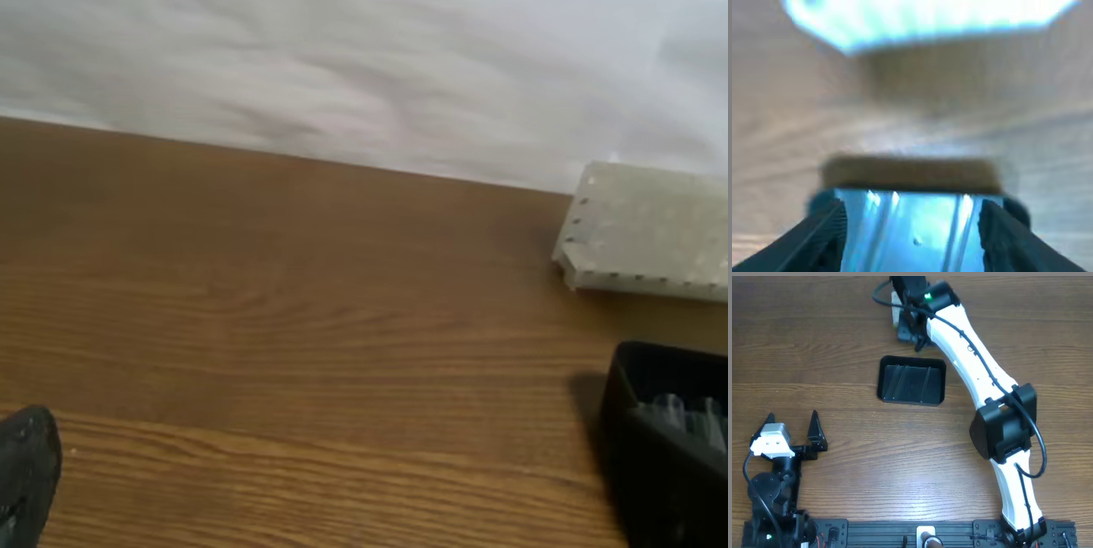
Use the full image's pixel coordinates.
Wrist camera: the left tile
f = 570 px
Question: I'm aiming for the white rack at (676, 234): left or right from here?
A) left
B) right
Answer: B) right

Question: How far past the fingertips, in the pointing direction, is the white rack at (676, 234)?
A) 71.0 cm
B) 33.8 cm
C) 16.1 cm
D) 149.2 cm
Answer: B) 33.8 cm

